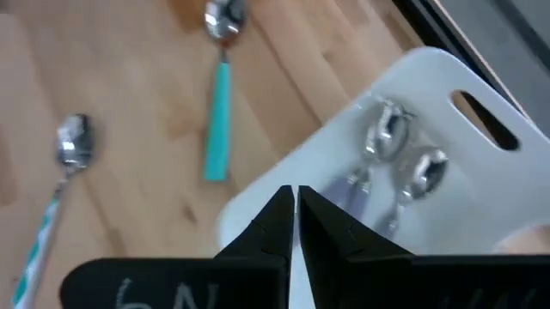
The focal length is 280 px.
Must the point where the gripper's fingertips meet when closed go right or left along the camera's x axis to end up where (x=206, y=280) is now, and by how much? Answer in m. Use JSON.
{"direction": "left", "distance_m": 0.019}

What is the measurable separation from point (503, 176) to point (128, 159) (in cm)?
29.9

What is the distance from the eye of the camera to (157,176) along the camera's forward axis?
9.79 inches

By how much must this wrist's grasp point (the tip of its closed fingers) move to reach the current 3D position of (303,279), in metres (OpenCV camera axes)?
(0.014, 0.084, 0.115)

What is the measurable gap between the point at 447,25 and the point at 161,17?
280 millimetres

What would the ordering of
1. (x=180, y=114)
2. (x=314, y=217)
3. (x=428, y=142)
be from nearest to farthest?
(x=314, y=217)
(x=428, y=142)
(x=180, y=114)

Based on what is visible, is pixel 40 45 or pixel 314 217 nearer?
pixel 314 217

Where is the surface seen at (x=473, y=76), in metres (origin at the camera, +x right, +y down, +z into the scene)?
(0.130, -0.049, 0.179)

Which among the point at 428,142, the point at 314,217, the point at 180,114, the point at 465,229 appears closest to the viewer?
the point at 314,217

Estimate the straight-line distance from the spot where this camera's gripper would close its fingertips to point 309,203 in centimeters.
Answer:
2.1

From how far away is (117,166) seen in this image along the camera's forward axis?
251mm

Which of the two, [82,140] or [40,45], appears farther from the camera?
[40,45]

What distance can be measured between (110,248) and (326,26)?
287 millimetres

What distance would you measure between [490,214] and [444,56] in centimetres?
11.7

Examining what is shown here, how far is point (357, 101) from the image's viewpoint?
0.179 m

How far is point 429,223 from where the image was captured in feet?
0.755

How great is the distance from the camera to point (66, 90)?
268 mm

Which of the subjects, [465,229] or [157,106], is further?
[157,106]

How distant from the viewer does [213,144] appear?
24.6 cm

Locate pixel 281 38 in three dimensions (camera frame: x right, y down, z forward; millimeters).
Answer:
(8, -113, 277)

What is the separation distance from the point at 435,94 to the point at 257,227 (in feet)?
0.635

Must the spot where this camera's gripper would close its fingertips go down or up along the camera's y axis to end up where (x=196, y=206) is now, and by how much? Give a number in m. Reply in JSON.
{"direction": "down", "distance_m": 0.029}

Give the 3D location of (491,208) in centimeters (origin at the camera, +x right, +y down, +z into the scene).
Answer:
(15.8, 4.1, 19.9)

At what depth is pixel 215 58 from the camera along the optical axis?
0.273m

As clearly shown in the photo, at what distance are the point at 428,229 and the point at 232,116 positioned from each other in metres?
0.195

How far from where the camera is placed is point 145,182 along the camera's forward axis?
0.248m

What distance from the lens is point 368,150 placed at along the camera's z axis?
23.8 cm
